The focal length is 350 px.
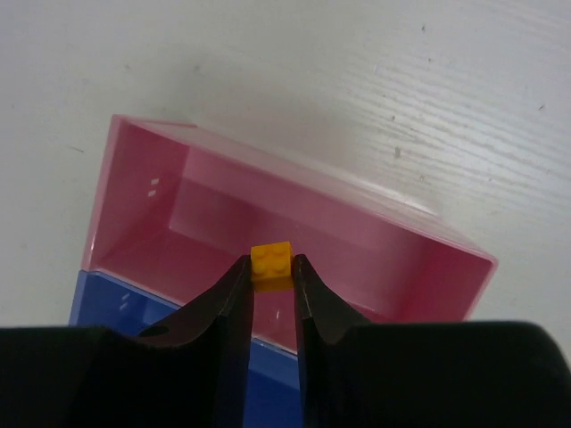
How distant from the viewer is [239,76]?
20.7cm

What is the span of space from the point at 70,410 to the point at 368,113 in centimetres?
19.5

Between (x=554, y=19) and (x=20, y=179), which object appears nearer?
(x=554, y=19)

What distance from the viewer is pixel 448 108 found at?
0.631ft

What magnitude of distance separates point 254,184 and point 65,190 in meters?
0.14

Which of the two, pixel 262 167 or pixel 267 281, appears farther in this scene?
pixel 262 167

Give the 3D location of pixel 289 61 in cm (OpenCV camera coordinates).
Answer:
(0.1, -8.9, 20.0)

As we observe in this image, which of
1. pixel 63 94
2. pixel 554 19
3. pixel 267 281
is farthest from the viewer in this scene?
pixel 63 94

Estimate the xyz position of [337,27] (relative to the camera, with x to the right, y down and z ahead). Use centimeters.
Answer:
(2.8, -10.4, 19.3)

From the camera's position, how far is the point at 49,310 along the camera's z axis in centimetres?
26.5

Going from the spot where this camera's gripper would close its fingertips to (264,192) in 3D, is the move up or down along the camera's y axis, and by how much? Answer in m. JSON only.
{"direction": "up", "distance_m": 0.034}

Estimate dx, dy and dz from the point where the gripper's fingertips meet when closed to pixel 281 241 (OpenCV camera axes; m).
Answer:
(0.002, -0.004, 0.071)

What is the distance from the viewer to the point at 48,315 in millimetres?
266

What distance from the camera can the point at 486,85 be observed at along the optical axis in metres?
0.19

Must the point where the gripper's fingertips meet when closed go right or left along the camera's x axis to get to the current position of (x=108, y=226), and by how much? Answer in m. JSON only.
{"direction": "left", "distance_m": 0.079}

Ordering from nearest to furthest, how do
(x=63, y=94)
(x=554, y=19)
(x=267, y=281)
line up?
1. (x=267, y=281)
2. (x=554, y=19)
3. (x=63, y=94)

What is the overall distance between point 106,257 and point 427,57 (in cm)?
19.7

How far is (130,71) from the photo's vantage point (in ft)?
0.71

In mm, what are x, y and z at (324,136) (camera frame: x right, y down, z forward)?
(22, -47, 206)

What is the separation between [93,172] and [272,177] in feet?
0.41

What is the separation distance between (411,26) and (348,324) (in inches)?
6.90

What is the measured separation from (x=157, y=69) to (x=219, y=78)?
0.04 meters

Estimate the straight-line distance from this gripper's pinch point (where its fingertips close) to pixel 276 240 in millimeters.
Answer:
72

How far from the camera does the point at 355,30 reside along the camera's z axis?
7.54 inches

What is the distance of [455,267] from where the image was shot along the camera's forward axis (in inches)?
6.49

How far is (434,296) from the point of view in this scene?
176 mm
